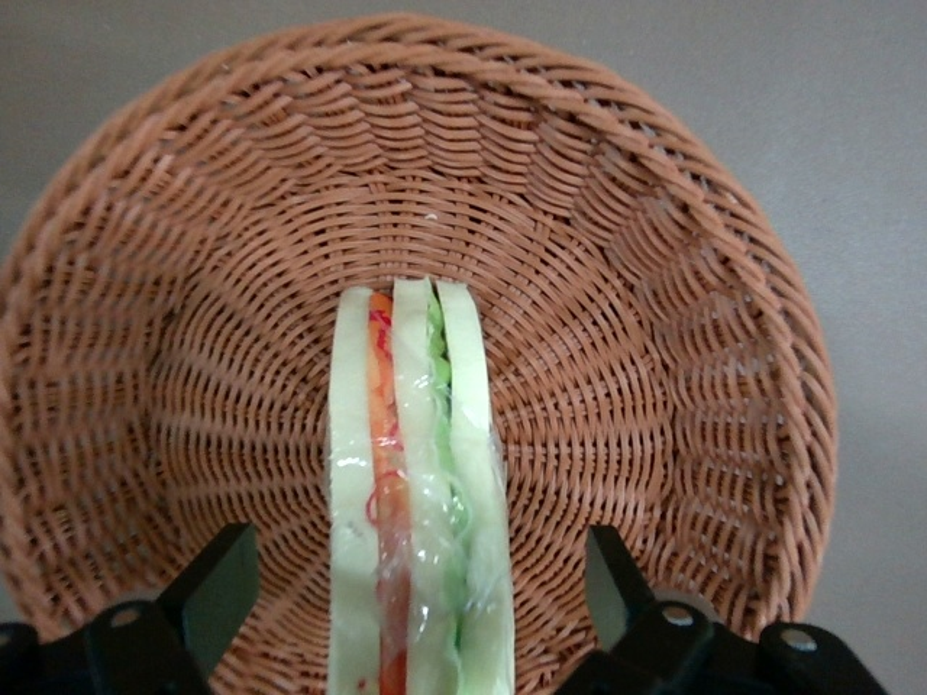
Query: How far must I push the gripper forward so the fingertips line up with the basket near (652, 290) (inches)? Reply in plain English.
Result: Looking down the gripper's axis, the fingertips are behind the basket near (652, 290) by 2.1in.
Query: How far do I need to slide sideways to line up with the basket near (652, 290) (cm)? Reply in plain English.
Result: The left/right displacement of the basket near (652, 290) relative to the tool tip is 8.0cm to the right.
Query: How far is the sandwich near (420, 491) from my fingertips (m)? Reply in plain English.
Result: Right now, the sandwich near (420, 491) is 0.019m from the gripper tips.
